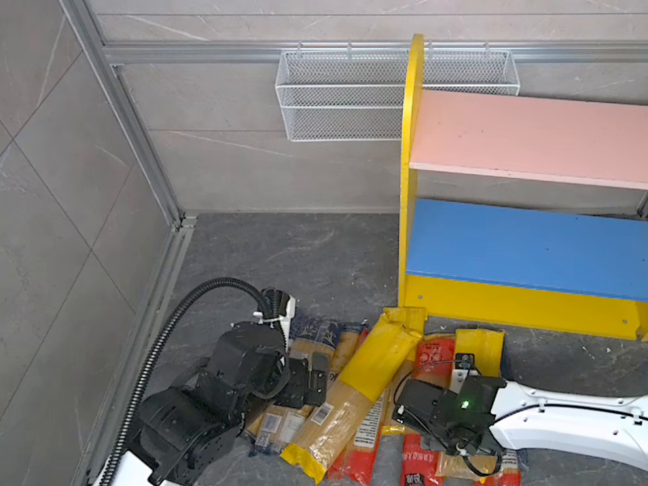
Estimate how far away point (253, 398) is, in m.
0.54
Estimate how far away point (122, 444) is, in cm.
44.4
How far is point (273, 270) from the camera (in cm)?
112.5
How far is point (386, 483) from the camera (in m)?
0.83
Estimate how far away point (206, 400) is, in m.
0.51
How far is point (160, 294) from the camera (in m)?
1.10
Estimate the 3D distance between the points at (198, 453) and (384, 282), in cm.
67.7
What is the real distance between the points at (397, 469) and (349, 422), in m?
0.12
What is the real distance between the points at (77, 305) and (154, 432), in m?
0.51
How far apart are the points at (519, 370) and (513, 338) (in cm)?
7.3
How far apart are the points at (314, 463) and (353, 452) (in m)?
0.07
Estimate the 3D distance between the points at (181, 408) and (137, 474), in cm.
6.4
